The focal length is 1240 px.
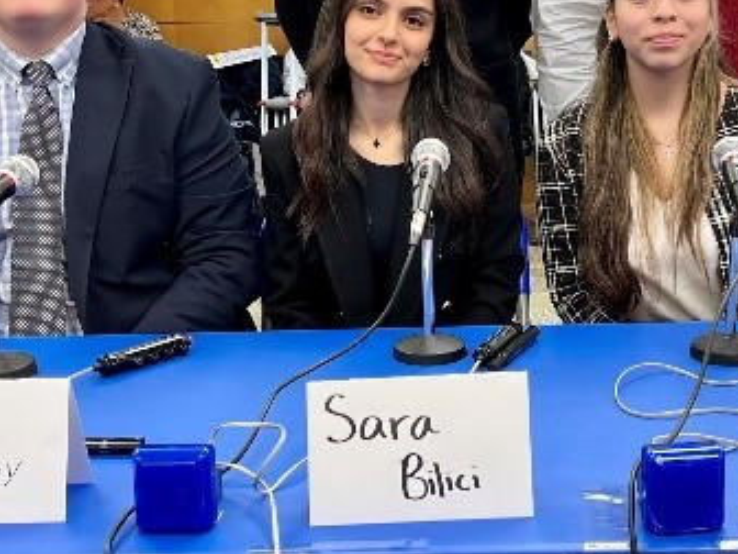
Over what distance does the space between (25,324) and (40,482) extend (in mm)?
831

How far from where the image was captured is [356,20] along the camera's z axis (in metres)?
2.00

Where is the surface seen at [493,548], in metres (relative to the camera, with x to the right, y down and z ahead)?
(0.11, 0.24, 1.09)

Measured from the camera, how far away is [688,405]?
1380 mm

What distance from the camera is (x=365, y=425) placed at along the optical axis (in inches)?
45.0

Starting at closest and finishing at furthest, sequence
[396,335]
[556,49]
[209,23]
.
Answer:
1. [396,335]
2. [556,49]
3. [209,23]

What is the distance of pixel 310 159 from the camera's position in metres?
2.00

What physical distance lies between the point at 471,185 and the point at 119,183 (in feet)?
1.82

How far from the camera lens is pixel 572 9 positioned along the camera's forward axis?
263cm

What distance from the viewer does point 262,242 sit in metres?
2.12

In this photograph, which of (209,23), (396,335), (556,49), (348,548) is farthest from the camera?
(209,23)

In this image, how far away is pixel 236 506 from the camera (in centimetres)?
122

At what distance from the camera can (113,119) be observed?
200 centimetres

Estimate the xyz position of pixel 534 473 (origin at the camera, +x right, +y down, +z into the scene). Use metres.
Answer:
(0.17, 0.20, 1.24)

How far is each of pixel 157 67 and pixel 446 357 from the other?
78cm

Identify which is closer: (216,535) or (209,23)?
(216,535)

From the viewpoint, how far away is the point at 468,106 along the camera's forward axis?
2051 mm

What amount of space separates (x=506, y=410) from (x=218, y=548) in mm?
287

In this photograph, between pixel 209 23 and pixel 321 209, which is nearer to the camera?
pixel 321 209

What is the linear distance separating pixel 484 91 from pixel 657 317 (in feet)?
1.60

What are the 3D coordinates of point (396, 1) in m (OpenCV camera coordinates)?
(0.05, -0.44, 1.98)

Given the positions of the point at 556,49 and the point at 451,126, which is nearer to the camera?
the point at 451,126

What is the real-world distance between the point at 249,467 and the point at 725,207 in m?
0.95
